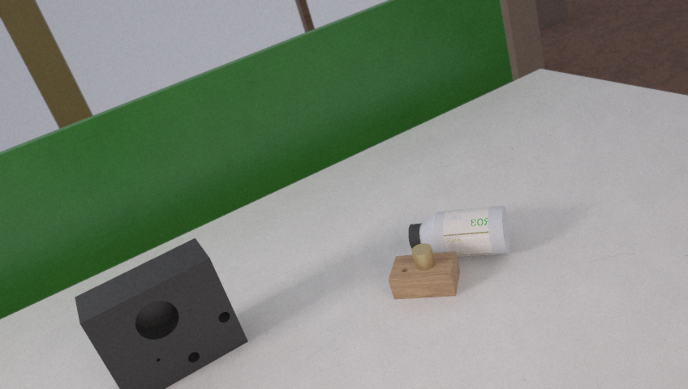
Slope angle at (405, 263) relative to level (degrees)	0°
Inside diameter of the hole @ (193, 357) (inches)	0.5 inches
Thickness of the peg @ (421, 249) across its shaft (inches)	0.9 inches
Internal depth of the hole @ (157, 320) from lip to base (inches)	1.0 inches
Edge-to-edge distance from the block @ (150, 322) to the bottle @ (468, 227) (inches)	8.3 inches
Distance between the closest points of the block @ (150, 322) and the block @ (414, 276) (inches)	6.6 inches
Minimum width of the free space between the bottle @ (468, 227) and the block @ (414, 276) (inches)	0.4 inches
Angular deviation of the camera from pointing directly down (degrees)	64°
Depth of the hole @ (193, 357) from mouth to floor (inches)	0.6 inches
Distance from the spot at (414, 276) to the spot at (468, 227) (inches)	3.3 inches
